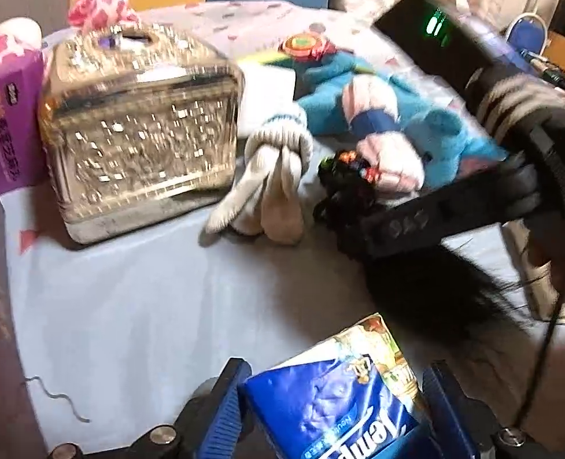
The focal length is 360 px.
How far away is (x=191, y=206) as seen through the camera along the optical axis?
9.13 inches

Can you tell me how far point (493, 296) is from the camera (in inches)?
7.95

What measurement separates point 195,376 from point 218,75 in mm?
157

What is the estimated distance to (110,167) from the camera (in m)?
0.179

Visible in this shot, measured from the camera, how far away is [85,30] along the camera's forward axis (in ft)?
0.843

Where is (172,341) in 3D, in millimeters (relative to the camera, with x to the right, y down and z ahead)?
(-55, 53, 162)

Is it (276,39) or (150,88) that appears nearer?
(150,88)

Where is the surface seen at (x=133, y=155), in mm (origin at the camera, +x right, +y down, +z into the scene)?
(-83, -42, 183)

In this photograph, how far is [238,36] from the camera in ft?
1.896

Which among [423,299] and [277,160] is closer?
[423,299]

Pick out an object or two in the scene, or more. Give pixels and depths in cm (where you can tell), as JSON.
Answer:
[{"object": "pink plush", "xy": [99, 4]}, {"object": "blue Tempo tissue pack", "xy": [348, 452], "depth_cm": 8.3}]

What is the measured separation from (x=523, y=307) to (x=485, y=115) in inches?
5.68

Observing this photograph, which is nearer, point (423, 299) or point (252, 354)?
point (252, 354)

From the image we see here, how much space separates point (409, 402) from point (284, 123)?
0.669 feet

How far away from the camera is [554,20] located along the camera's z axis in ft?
4.839

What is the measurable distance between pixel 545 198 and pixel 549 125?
0.030 metres

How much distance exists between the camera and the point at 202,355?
0.159m

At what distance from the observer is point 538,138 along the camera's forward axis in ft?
0.354
